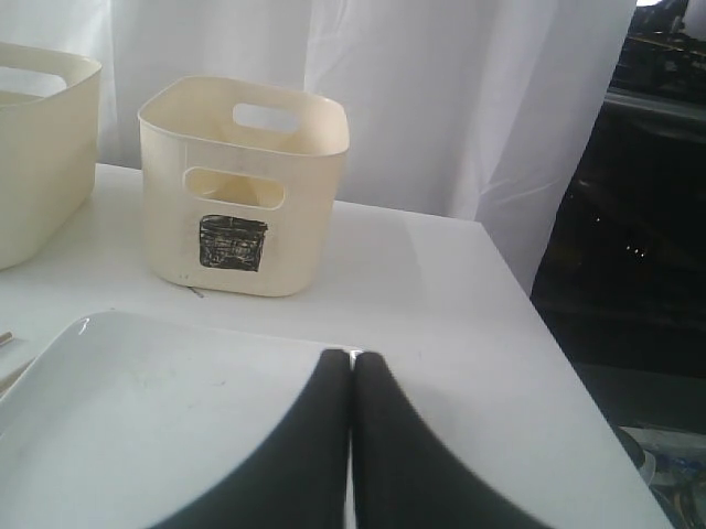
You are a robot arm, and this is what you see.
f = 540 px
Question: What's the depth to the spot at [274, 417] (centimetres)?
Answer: The spot at [274, 417] sits about 39.4 centimetres away.

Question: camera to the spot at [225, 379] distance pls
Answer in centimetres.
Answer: I'd estimate 41.9 centimetres.

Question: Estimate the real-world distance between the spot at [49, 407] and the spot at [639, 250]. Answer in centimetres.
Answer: They're about 159.9 centimetres apart.

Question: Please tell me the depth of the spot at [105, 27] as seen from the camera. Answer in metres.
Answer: I'd estimate 0.678 metres.

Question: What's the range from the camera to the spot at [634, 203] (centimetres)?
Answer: Close to 151.1 centimetres.

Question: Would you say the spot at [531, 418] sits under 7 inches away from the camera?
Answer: No.

